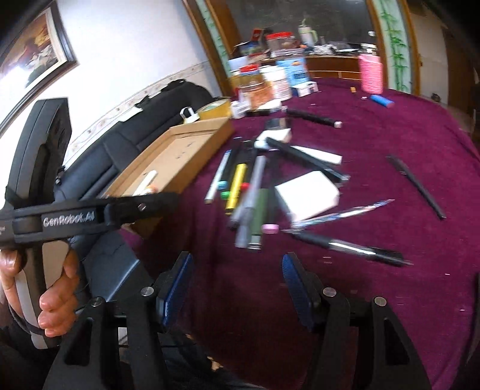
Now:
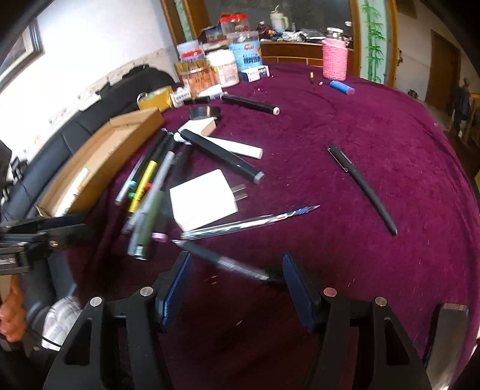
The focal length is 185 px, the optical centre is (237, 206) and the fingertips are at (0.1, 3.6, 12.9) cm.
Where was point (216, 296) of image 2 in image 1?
[329, 272]
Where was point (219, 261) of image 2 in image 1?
[330, 244]
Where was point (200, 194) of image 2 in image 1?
[309, 190]
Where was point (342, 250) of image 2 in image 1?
[411, 230]
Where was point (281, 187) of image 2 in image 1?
[360, 187]
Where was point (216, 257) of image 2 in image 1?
[329, 240]
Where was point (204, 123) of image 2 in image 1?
[283, 133]
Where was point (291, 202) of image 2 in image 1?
[370, 197]
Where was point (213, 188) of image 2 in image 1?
[316, 185]
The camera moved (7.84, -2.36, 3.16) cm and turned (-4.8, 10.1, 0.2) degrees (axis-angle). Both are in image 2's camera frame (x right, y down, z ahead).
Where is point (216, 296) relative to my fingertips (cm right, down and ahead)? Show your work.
Same point in image 1: (329, 272)
Lens distortion: too large to triangulate
Estimated depth ≈ 13.6 cm
Right of the camera ≈ -1.7 cm
Down from the camera ≈ 7.3 cm
From the fingertips = (right, down, depth) - fingertips = (-1.7, 7.3, 13.6) - (0.1, 3.6, 12.9) = (-1.8, 3.7, 0.7) cm
Between the fingers? no
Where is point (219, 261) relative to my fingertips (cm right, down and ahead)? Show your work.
Same point in image 1: (330, 244)
Lens distortion: too large to triangulate
Estimated depth ≈ 14.7 cm
Right of the camera = (x - centre x) · depth / focal length = (219 - 237) · 14.7 / 185 = -1.4 cm
Down from the camera = (y - centre y) · depth / focal length = (261 - 206) · 14.7 / 185 = 4.4 cm
From the fingertips = (right, down, depth) - fingertips = (-1.4, 4.4, 14.7) - (0.1, 3.6, 12.9) = (-1.5, 0.8, 1.8) cm
Between the fingers? maybe
